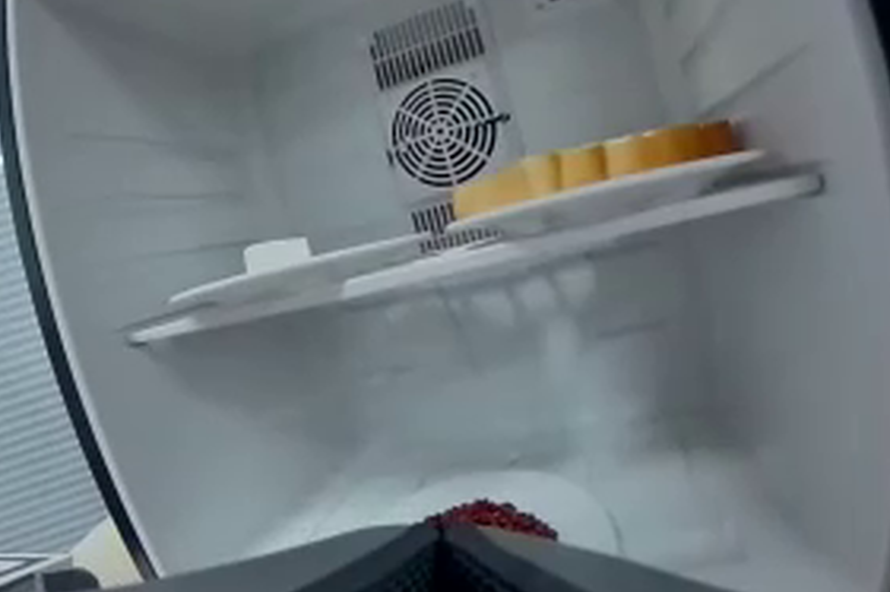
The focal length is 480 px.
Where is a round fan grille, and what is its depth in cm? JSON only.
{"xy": [441, 128], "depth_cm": 34.3}
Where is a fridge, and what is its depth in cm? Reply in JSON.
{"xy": [745, 378], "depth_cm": 27.4}
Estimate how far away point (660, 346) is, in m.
0.341
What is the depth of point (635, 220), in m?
0.173
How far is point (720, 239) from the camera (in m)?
0.278
